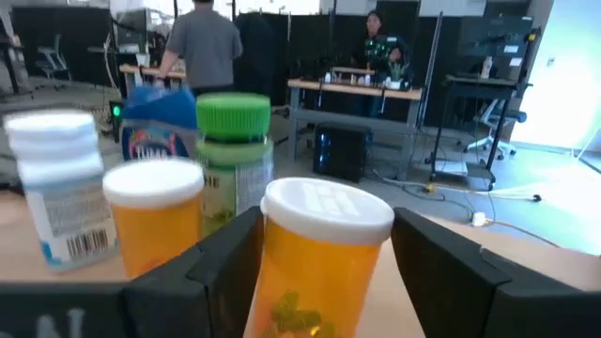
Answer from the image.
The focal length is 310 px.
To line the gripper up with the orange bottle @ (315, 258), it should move 6 mm to the left and 1 mm down.
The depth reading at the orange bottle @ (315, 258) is 90 mm.
